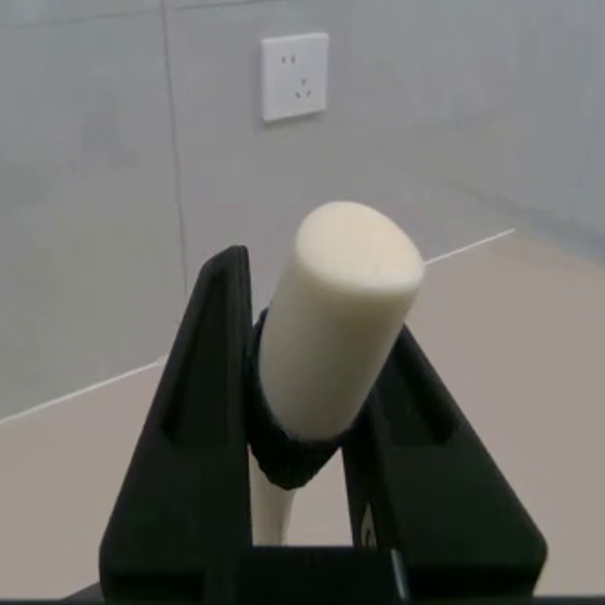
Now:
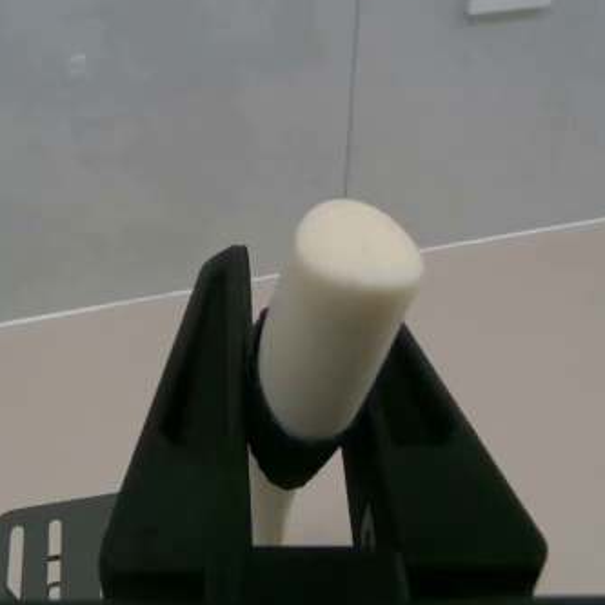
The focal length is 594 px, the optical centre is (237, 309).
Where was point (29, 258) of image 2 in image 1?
out of view
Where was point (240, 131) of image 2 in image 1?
[79, 238]
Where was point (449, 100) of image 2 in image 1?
[260, 190]
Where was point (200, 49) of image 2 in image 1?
[32, 167]
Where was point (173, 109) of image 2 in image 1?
[11, 225]
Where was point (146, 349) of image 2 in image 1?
[12, 468]
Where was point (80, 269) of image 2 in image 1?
out of view
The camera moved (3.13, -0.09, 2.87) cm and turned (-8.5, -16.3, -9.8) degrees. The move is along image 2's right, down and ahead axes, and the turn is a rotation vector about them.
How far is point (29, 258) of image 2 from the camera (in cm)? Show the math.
In image 1: out of view, so can't triangulate
Depth ~ 60.8 cm
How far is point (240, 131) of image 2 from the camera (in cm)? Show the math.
In image 1: (79, 238)
Lens distortion: small
Corrected for the turn = (79, 238) rotated by (8.5, 16.3, 9.8) degrees = (271, 138)
Parallax in x = 271 - 240 = 31 px
Pixels from centre = 271 - 237 = 34 px
Depth = (focal length * move right - pixels from centre * move ahead) / parallax = (594 * 3.13 - 34 * 2.87) / 31 = (1859.22 - 97.58) / 31 = 1761.64 / 31 = 56.8 cm
